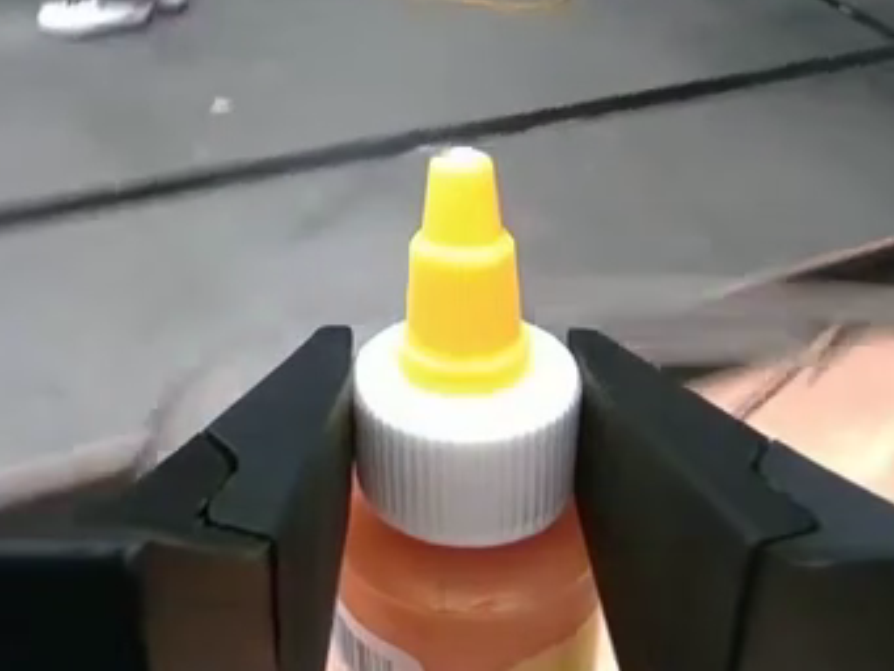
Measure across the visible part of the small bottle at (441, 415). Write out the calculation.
Actual size ~ 2.3 cm
Endpoints: (357, 415), (578, 415)
Size in pixels = 578 - 357 = 221 px
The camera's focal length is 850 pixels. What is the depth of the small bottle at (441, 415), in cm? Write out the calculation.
Depth = focal length * actual size / size in pixels = 850 * 2.3 / 221 = 8.8 cm
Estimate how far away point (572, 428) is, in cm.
9.2
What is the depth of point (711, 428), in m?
0.077
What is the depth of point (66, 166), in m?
1.794
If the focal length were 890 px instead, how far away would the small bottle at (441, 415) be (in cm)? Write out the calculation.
Depth = focal length * actual size / size in pixels = 890 * 2.3 / 221 = 9.3 cm
